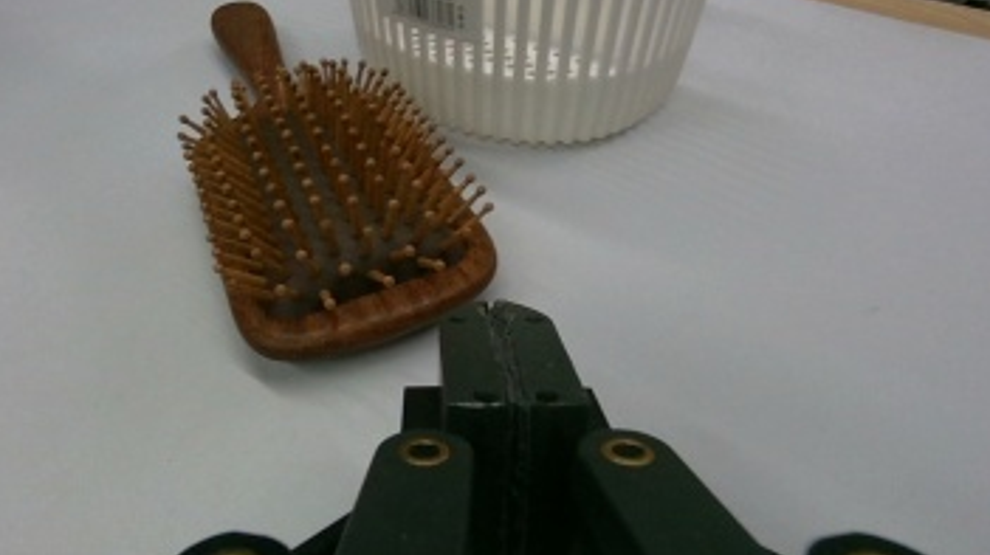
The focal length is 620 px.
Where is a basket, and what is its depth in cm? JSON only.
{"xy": [534, 46], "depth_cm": 21.5}
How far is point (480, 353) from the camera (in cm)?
8.8
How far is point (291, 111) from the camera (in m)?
0.224
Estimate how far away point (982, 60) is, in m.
0.288
